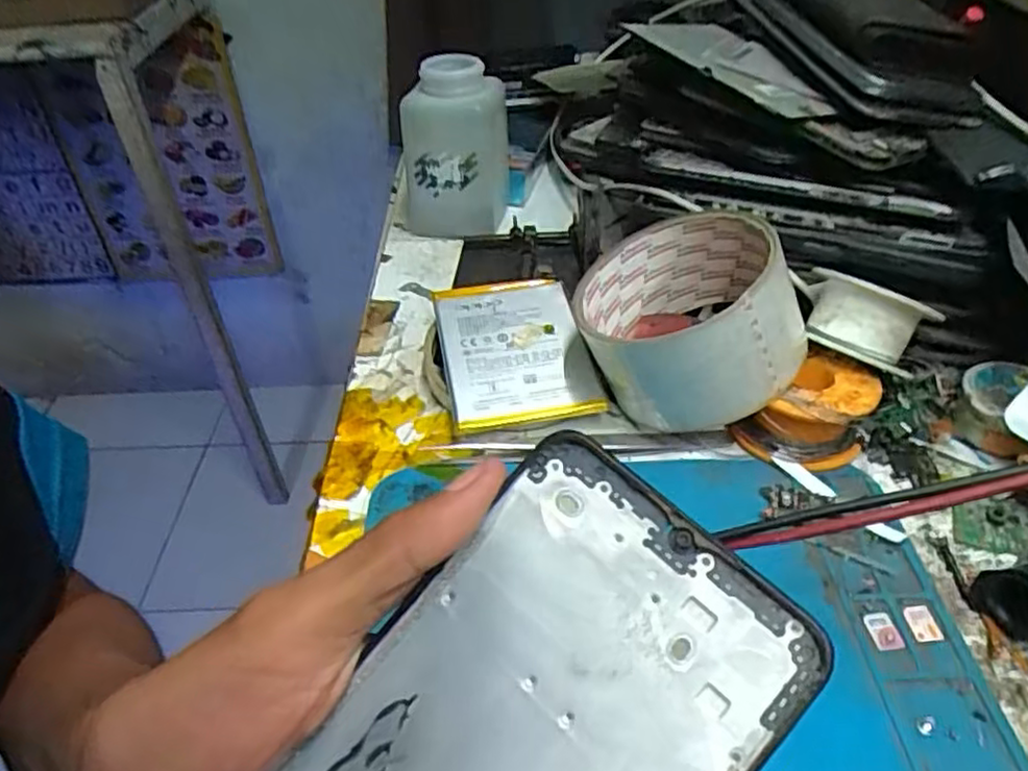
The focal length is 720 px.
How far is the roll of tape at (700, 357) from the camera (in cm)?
29.7
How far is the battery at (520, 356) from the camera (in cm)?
32.3
